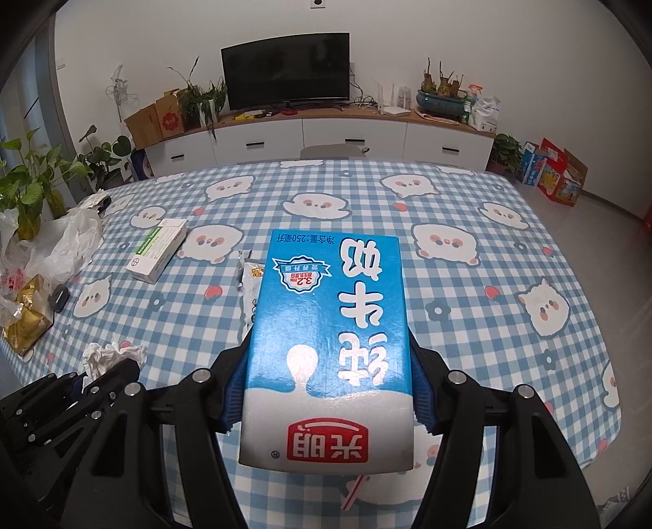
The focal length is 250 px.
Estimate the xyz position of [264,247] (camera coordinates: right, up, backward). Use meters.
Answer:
(-0.091, 0.023, -0.327)

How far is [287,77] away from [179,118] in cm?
68.9

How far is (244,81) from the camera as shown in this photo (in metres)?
1.11

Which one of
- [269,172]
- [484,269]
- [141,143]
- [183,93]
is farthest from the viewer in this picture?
[141,143]

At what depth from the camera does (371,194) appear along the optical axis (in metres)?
0.41

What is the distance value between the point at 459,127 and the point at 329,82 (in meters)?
0.78

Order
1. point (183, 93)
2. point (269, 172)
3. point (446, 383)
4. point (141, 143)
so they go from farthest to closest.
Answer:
point (141, 143)
point (183, 93)
point (269, 172)
point (446, 383)

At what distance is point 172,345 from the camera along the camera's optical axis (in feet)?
0.75

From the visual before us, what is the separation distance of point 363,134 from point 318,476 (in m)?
1.43

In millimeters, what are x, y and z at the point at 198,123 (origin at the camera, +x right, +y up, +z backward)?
(-824, 874, -1204)

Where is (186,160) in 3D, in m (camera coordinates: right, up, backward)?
(-0.961, 0.686, -1.341)

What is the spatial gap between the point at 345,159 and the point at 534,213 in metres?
0.43

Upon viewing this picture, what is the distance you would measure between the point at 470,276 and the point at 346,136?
1.21 m

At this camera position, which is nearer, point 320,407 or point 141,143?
point 320,407

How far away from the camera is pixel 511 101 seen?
1126 millimetres

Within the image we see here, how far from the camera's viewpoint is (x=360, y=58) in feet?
3.54

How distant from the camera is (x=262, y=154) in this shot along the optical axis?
1.35 metres

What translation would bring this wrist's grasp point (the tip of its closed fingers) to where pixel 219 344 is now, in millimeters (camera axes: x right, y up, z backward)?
(-119, -47, -104)

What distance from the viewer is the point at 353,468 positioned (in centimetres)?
6.5

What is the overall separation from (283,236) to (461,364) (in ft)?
0.70

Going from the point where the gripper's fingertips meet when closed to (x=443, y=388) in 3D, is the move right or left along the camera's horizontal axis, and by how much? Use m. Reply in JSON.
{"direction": "right", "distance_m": 0.037}

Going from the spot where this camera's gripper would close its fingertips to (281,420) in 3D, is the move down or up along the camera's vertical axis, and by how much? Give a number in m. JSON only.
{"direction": "down", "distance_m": 0.019}

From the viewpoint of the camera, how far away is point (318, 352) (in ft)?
0.30

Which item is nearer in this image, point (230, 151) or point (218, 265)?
point (218, 265)

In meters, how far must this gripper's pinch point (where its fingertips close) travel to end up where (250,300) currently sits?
0.15

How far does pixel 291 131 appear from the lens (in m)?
1.24

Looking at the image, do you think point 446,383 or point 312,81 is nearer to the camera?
point 446,383
